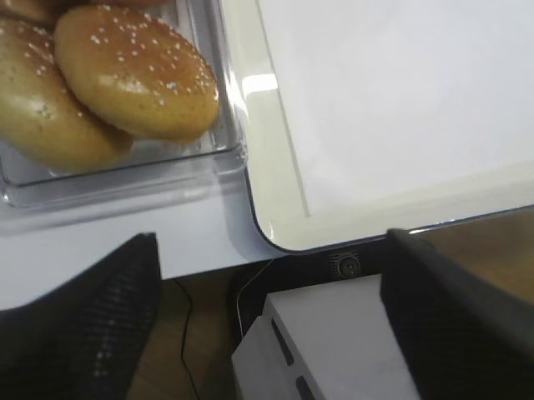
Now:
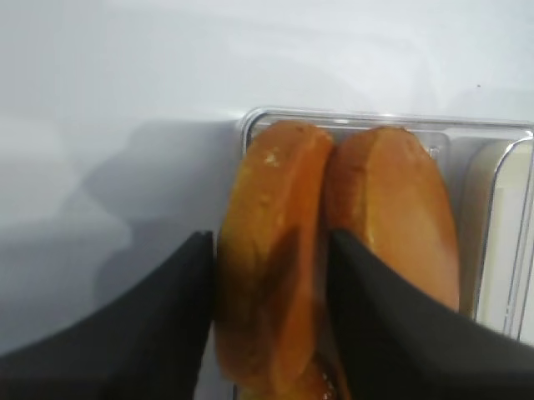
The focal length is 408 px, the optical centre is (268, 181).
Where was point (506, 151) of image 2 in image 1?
out of view
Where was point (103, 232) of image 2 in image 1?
out of view
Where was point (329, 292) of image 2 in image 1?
on the gripper
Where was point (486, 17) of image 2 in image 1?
out of view
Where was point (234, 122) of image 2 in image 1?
out of view
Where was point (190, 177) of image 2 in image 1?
out of view
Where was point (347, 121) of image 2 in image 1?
out of view
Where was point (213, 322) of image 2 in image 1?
on the gripper
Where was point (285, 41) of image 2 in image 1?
out of view
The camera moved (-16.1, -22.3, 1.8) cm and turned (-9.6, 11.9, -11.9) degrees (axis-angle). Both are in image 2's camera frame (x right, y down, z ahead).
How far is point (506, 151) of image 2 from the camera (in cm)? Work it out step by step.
In image 1: out of view, so can't triangulate
Estimated depth ≈ 22.9 cm
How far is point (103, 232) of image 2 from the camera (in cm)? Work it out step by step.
In image 1: out of view, so can't triangulate
Estimated depth ≈ 17.5 cm
